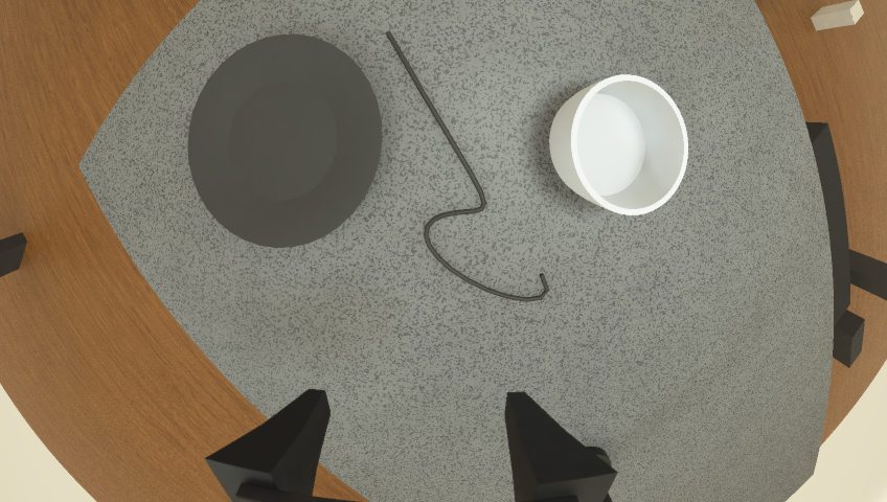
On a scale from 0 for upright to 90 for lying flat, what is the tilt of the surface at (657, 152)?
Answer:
approx. 4 degrees
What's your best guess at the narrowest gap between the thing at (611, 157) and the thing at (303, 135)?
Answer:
approx. 14.8 cm
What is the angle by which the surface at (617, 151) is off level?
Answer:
approx. 0 degrees
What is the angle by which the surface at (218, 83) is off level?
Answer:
approx. 14 degrees
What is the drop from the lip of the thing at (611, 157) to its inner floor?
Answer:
approx. 6.0 cm
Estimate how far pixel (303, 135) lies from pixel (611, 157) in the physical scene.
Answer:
approx. 29.0 cm
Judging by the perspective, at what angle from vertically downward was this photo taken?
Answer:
approx. 15 degrees
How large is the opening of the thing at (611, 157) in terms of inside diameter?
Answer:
approx. 10.6 cm
